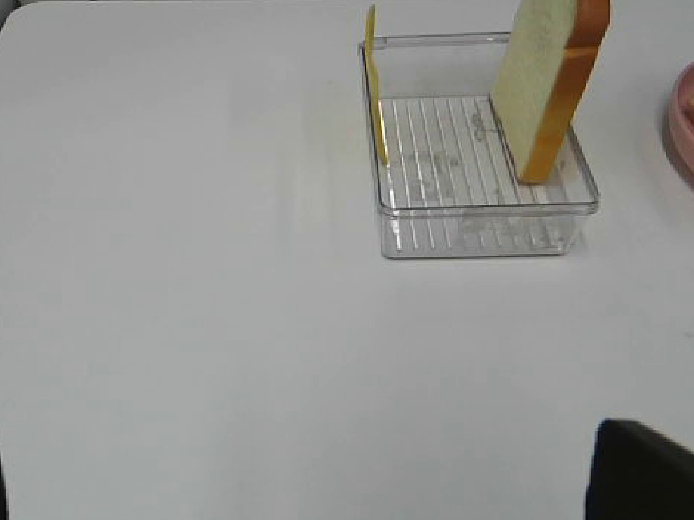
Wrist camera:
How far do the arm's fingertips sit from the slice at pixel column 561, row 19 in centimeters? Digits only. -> 41.3
